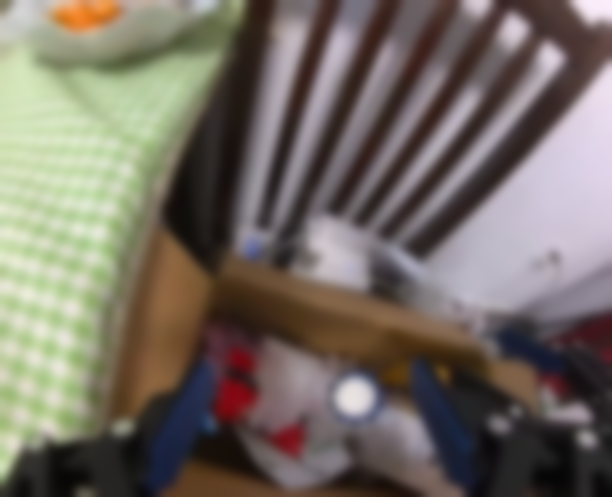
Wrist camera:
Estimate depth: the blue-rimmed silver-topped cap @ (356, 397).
28.9 cm
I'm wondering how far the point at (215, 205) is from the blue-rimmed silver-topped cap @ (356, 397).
32.1 cm
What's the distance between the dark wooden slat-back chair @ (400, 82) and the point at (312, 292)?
24.3 cm
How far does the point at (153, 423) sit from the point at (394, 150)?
40.4 cm
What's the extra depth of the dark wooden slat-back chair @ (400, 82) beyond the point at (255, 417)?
6.7 cm
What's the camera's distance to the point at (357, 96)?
33.3 cm
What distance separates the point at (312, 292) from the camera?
29.9 cm
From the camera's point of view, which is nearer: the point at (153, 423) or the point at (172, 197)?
the point at (153, 423)
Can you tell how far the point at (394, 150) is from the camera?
40.2 cm
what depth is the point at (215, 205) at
45.9 cm
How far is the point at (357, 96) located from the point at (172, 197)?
35.7 cm
